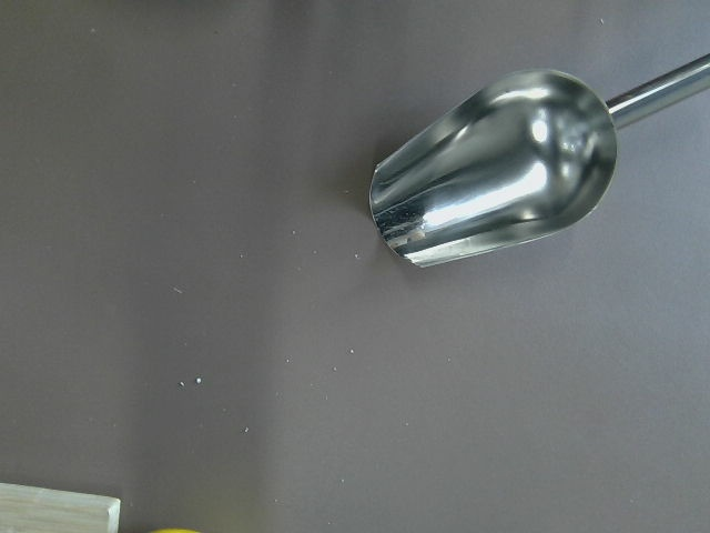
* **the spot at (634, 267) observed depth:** 14 inches
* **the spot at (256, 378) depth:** 13 inches
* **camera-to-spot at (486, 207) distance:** 13 inches
